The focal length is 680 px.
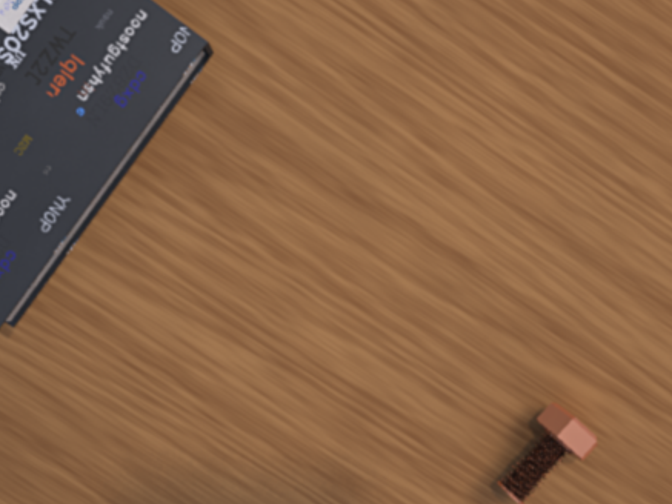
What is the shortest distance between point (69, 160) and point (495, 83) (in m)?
0.146

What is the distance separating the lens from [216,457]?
0.236 m

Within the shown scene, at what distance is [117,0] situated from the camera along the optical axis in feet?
0.747

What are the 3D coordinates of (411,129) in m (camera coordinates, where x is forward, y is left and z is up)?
(0.240, -0.026, 0.042)

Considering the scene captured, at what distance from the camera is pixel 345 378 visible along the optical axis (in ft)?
0.777

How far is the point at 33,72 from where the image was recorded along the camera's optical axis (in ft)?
0.744

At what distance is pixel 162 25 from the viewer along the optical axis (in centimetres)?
22.8

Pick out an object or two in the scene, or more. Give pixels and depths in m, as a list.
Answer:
- book (2, 91): 0.227 m
- bolt (549, 450): 0.224 m

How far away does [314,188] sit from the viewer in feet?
0.783

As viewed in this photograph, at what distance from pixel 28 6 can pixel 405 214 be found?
0.141 metres

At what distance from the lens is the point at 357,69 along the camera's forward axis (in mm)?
240

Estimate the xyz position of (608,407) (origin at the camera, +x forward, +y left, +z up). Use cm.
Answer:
(23.8, -9.6, -5.5)

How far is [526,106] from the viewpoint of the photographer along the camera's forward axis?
240 mm
